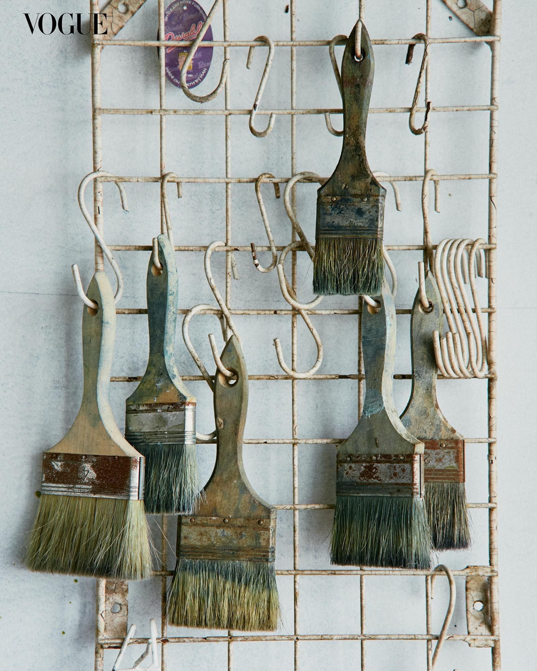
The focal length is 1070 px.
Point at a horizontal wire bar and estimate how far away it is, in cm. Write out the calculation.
Pixel: (290, 41)
Edges: (92, 41), (498, 38)
Size in the image = √((498 − 92)² + (41 − 38)²) = 406 px
True size ≈ 31.2 cm
Depth = focal length × true size / size in the image = 1070 × 31.2 / 406 = 82.2 cm
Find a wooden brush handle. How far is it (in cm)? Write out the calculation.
Pixel: (97, 380)
Edges: (94, 453), (101, 270)
Size in the image = √((101 − 94)² + (453 − 270)²) = 183 px
True size ≈ 13.5 cm
Depth = focal length × true size / size in the image = 1070 × 13.5 / 183 = 78.9 cm
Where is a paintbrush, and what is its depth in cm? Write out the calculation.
Pixel: (92, 474)
Edges: (89, 573), (100, 270)
Size in the image = √((100 − 89)² + (573 − 270)²) = 303 px
True size ≈ 22.2 cm
Depth = focal length × true size / size in the image = 1070 × 22.2 / 303 = 78.4 cm
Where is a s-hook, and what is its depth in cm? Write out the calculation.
Pixel: (98, 237)
Edges: (95, 308), (99, 170)
Size in the image = √((99 − 95)² + (308 − 170)²) = 138 px
True size ≈ 10.4 cm
Depth = focal length × true size / size in the image = 1070 × 10.4 / 138 = 80.6 cm
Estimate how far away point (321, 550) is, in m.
0.840
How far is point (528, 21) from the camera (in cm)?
85.2
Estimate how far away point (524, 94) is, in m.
0.851
